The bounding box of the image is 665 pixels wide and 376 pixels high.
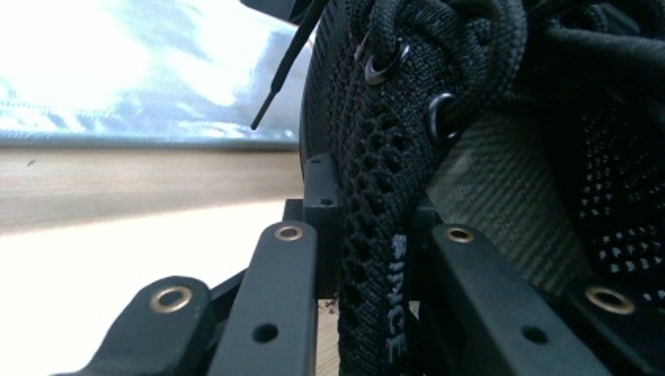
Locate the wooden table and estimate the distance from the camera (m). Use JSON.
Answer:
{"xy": [118, 188], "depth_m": 0.196}

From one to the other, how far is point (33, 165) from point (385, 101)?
0.197 metres

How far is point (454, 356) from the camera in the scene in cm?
6.5

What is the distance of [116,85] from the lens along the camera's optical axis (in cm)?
24.8

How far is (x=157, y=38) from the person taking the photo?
1.031 ft

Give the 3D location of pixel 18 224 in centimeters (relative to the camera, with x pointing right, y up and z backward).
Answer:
(-14.6, -1.7, -15.7)

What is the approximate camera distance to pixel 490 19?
0.073m

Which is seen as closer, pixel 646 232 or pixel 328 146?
pixel 646 232

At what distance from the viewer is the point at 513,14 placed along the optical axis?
0.070 metres

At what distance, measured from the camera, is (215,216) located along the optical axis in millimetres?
221

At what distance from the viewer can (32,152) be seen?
7.15 inches

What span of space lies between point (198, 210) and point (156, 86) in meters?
0.122

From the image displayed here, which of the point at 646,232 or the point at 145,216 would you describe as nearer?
the point at 646,232

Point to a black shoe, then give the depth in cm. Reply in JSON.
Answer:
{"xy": [472, 118], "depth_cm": 7.2}

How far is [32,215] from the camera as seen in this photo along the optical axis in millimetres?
162

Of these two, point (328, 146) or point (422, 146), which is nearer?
point (422, 146)

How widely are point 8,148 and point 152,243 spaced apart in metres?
0.088

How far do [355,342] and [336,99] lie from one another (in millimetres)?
77

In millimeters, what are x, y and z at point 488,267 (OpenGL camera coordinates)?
(30, -15, -66)
